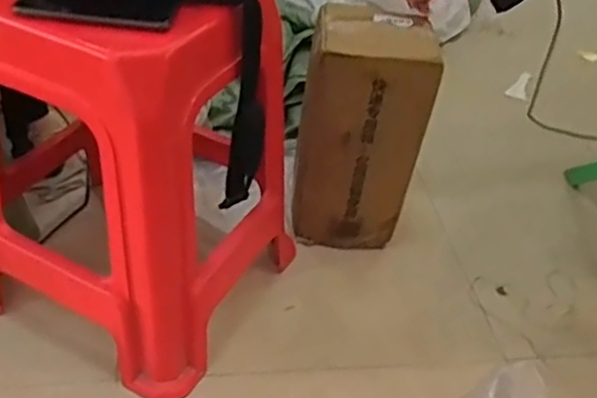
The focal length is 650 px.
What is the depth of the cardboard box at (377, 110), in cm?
106.4
